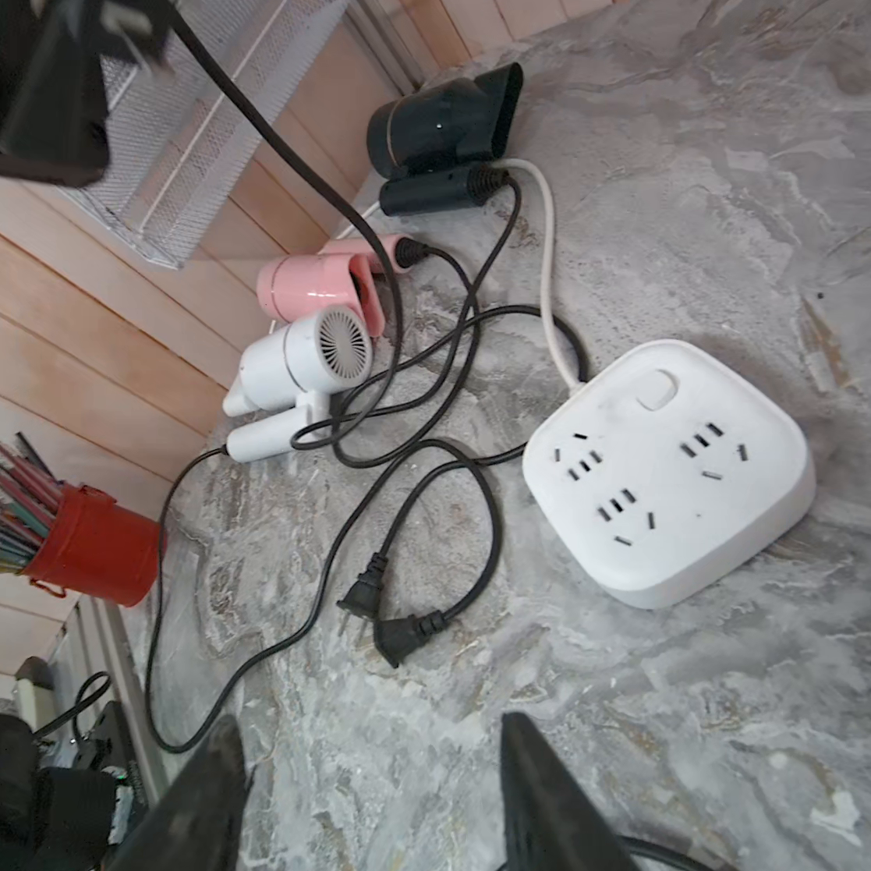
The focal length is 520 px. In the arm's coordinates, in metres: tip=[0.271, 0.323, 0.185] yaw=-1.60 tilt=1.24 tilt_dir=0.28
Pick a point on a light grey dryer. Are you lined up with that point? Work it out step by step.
Light grey dryer: pixel (303, 361)
Going straight down, the gripper lands at: (674, 818)
Gap right in the picture ≈ -0.173 m
Gap up in the picture ≈ 0.293 m
Picture right, in the arm's axes = (cos(yaw), sin(yaw)) = (cos(-1.60), sin(-1.60)) = (-0.029, -1.000)
Picture up, in the arm's axes = (-sin(yaw), cos(yaw)) = (1.000, -0.029)
Move = gap right × picture right + gap up × picture up = -0.173 × (-0.029, -1.000) + 0.293 × (1.000, -0.029) = (0.298, 0.165) m
New position = tip + move = (0.271, 0.323) + (0.298, 0.165) = (0.569, 0.488) m
Distance to move = √(0.298² + 0.165²) = 0.341 m
Lined up (within 0.02 m)? 0.341 ≥ 0.02, so no
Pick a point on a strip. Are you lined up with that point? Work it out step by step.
Strip: pixel (666, 469)
Going straight down, the gripper lands at: (674, 818)
Gap right in the picture ≈ 0.043 m
Gap up in the picture ≈ 0.112 m
Picture right, in the arm's axes = (cos(yaw), sin(yaw)) = (cos(-1.60), sin(-1.60)) = (-0.029, -1.000)
Picture up, in the arm's axes = (-sin(yaw), cos(yaw)) = (1.000, -0.029)
Move = gap right × picture right + gap up × picture up = 0.043 × (-0.029, -1.000) + 0.112 × (1.000, -0.029) = (0.111, -0.046) m
New position = tip + move = (0.271, 0.323) + (0.111, -0.046) = (0.382, 0.277) m
Distance to move = √(0.111² + (-0.046)²) = 0.120 m
Lined up (within 0.02 m)? 0.120 ≥ 0.02, so no
